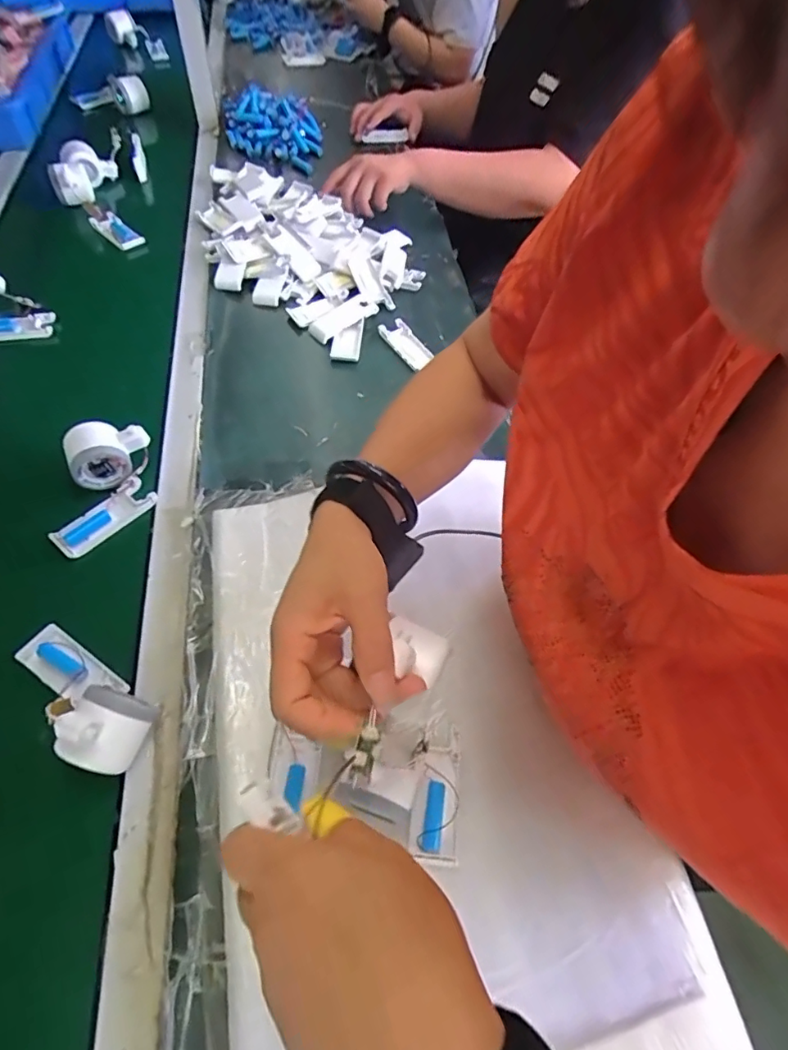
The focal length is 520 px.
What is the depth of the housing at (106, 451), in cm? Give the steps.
Edge pixels: (62, 444), (150, 444)
True span ≈ 9.8 cm
Apparent span = 150 − 62 = 88 px
Depth = focal length × true span ÷ apparent span = 520 × 9.8 ÷ 88 = 57.9 cm
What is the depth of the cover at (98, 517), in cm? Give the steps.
Edge pixels: (64, 556), (155, 492)
True span ≈ 12.0 cm
Apparent span = √((155 − 64)² + (556 − 492)²) = 111 px
Depth = focal length × true span ÷ apparent span = 520 × 12.0 ÷ 111 = 56.2 cm
